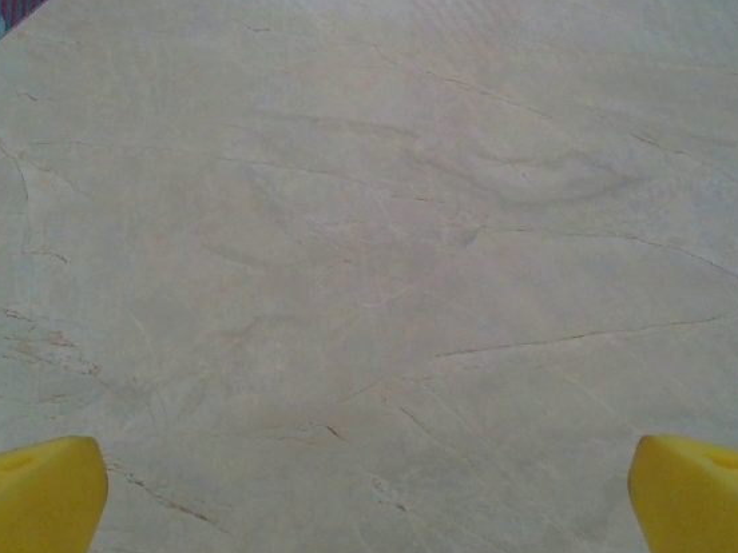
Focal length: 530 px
the spot at (397, 38) observed depth - 11 in
the spot at (588, 394) observed depth - 6 in
the spot at (175, 108) observed depth - 9 in
the spot at (126, 532) observed depth - 5 in
the spot at (273, 144) observed depth - 9 in
